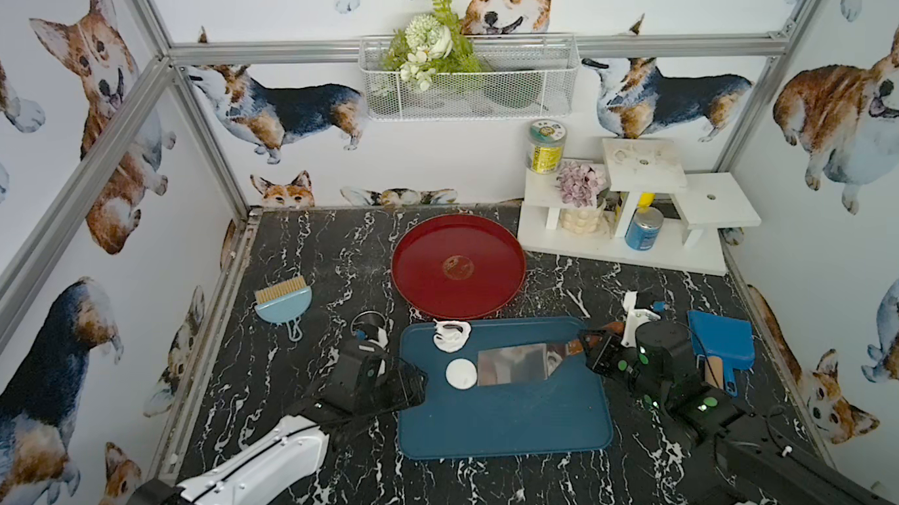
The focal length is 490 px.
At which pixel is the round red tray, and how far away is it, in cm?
(458, 265), 111.9 cm
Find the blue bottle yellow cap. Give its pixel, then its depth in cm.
(644, 228), 108.0 cm
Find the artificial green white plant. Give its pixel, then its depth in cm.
(428, 44), 80.7 cm
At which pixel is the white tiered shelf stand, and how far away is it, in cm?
(640, 205), 108.9 cm
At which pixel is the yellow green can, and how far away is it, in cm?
(546, 139), 102.5 cm
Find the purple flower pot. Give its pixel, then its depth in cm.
(583, 187), 96.7 cm
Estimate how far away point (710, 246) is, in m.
1.135
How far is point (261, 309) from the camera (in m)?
1.042
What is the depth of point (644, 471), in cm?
83.2
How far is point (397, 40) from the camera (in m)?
0.866
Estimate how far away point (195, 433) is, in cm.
88.2
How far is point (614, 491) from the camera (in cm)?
81.2
